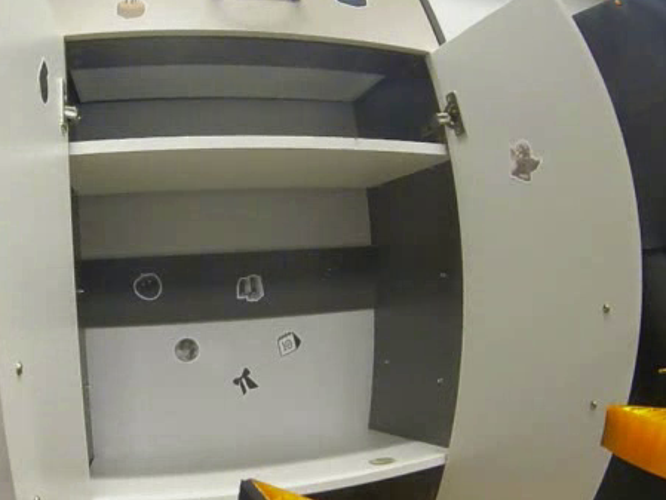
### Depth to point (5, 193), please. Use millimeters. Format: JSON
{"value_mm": 195}

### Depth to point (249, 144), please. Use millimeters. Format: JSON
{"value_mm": 466}

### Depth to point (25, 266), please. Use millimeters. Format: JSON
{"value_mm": 227}

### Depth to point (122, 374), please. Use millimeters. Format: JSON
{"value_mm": 626}

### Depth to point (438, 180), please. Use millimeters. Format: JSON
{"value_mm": 631}

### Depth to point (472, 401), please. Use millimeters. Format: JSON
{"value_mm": 546}

